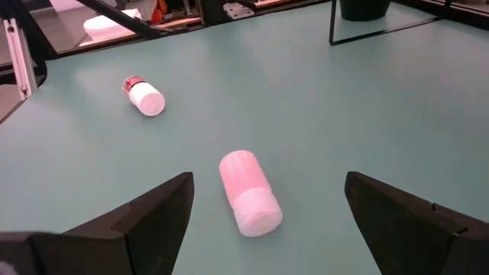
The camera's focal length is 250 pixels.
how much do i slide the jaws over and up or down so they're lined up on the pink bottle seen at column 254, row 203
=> Left by 0.5 centimeters, down by 4.5 centimeters.
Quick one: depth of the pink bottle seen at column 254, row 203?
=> Roughly 16.8 centimeters.
